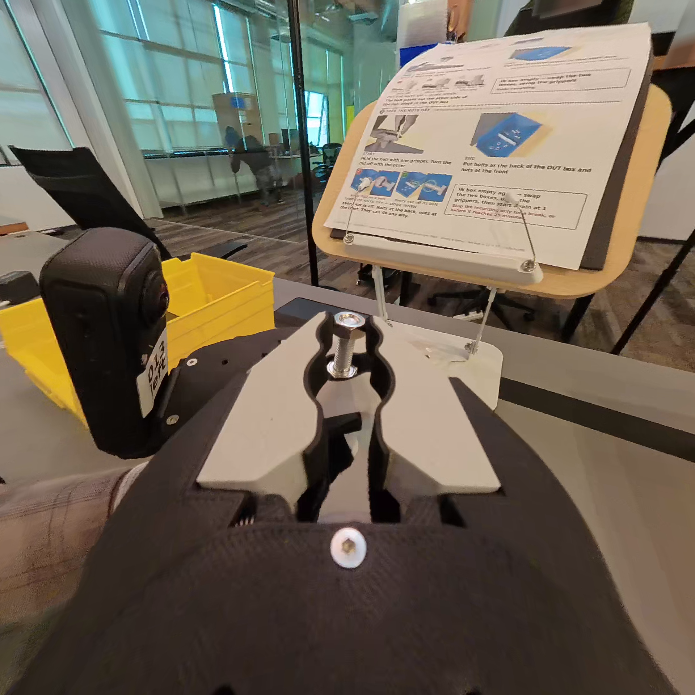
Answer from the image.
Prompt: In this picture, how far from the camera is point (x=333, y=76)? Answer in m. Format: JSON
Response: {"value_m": 4.966}

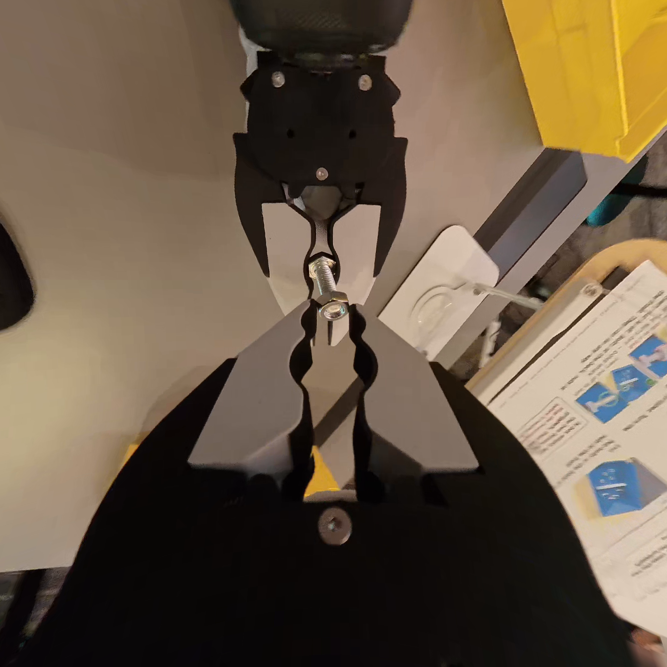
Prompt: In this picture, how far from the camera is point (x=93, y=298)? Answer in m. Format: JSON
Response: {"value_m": 0.271}

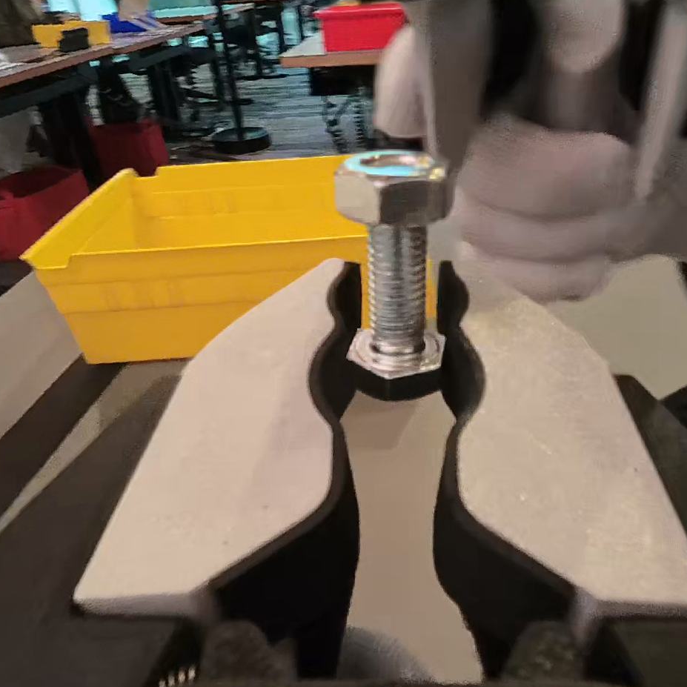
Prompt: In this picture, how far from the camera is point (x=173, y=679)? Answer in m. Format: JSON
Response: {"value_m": 0.065}

